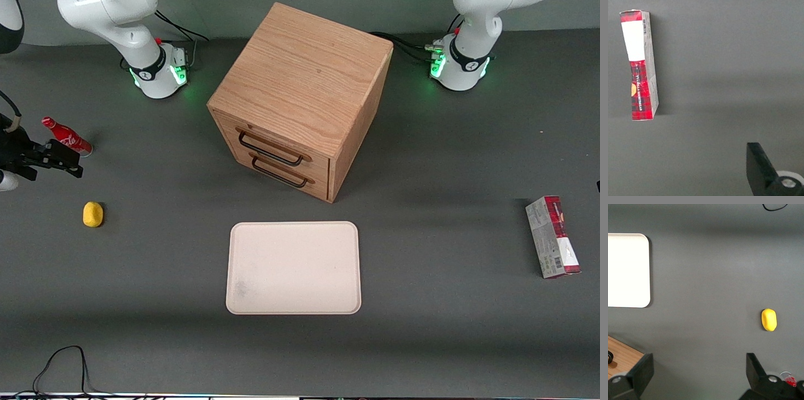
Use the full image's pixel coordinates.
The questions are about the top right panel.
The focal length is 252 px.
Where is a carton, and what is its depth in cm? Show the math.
Location: (640, 66)
Opposite edges: (634, 9), (646, 120)
Size in pixels = √((646 − 634)² + (120 − 9)²) = 112 px
Physical size ≈ 21.5 cm
Depth = focal length × physical size / size in pixels = 252 × 21.5 / 112 = 48.4 cm
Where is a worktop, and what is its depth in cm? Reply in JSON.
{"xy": [773, 3], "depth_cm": 50.7}
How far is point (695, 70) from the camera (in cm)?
53.5
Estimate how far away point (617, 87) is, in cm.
54.1
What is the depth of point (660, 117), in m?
0.561
